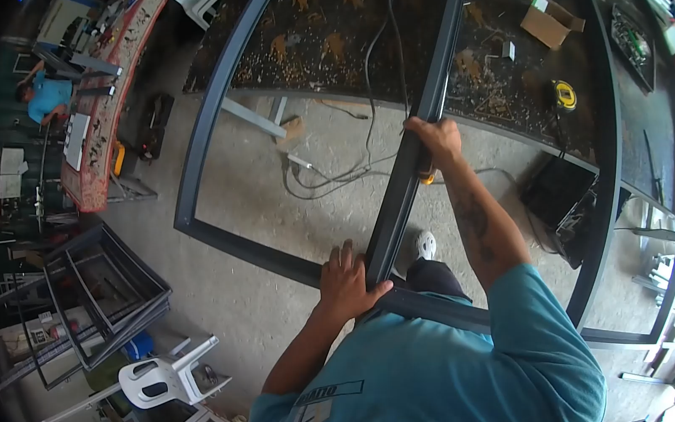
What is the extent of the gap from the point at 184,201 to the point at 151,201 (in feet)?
5.138

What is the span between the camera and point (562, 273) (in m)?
1.004

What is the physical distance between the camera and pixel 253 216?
149.9 cm

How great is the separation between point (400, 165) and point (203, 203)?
152.2 centimetres

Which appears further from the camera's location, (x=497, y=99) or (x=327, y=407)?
(x=497, y=99)

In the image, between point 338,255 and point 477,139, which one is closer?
point 338,255

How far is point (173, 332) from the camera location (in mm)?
1844

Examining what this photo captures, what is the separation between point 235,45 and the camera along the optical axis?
0.591 m

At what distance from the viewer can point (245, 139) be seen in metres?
1.497

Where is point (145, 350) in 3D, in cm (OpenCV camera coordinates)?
(-192.7, 132.4, 174.4)

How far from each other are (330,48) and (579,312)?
34.03 inches

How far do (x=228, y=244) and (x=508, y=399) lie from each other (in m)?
0.602

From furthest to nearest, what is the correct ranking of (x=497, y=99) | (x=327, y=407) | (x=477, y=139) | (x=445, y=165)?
(x=477, y=139) > (x=497, y=99) > (x=445, y=165) > (x=327, y=407)

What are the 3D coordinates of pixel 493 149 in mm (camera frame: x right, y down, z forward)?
(758, -311, 1086)

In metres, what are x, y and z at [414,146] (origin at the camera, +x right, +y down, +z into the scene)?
(0.140, -0.120, 0.456)

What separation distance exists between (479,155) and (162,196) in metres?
2.149

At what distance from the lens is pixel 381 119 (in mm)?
1273

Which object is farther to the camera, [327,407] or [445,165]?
[445,165]

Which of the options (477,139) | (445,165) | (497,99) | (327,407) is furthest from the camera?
(477,139)

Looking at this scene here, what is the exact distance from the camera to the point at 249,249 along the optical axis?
567 millimetres

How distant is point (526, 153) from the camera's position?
102.2cm

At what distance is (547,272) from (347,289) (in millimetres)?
1268

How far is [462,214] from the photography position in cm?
36.3
